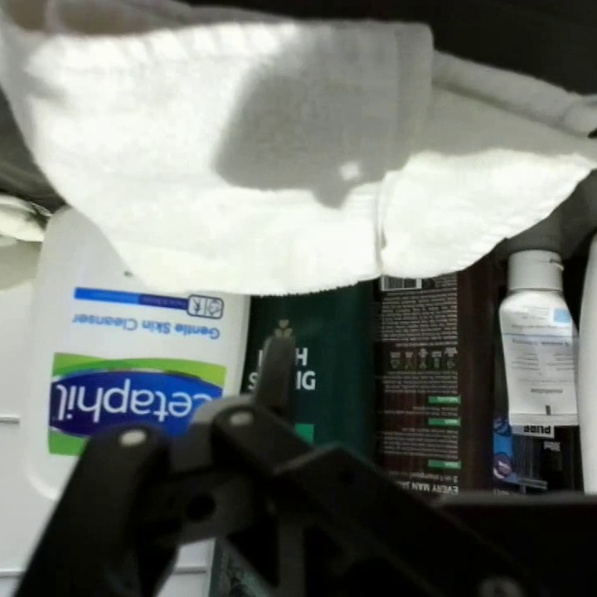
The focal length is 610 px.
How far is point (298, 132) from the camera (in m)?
0.166
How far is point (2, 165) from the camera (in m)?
0.252
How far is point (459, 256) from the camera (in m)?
0.271
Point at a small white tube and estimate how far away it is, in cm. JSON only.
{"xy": [538, 356], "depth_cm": 32.3}
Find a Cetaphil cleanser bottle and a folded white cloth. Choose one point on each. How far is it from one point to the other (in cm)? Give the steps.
Cetaphil cleanser bottle: pixel (136, 390), depth ≈ 28.1 cm
Folded white cloth: pixel (174, 199), depth ≈ 19.0 cm
Gap in the image plane ≈ 8.5 cm
Depth gap = 28.1 - 19.0 = 9.1 cm
Distance = √(gap in the image plane² + depth gap²) = √(8.5² + 9.1²) = 12.5 cm
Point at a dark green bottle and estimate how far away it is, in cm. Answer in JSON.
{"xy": [337, 365], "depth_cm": 29.4}
